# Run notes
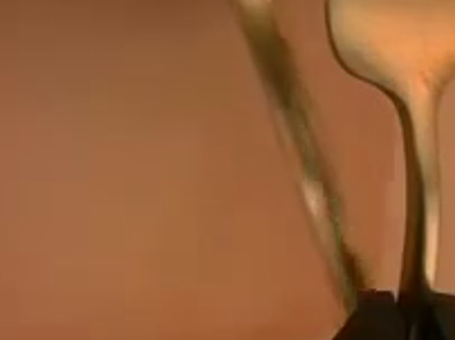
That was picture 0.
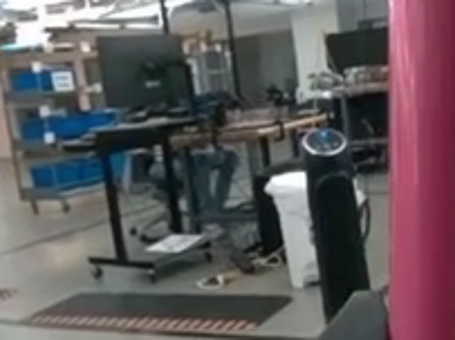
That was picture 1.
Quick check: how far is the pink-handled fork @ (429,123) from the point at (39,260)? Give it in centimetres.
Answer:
527.4 centimetres
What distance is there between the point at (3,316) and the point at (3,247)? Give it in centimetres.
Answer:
147.4 centimetres
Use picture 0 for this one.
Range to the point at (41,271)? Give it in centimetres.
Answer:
13.8 centimetres
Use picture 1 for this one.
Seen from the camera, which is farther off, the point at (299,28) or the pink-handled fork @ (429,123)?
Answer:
the point at (299,28)
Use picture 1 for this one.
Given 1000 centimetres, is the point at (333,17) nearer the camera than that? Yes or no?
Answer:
yes
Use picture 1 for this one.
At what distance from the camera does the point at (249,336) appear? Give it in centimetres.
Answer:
321.5 centimetres
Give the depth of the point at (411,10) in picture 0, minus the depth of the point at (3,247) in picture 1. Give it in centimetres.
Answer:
-536.1 centimetres
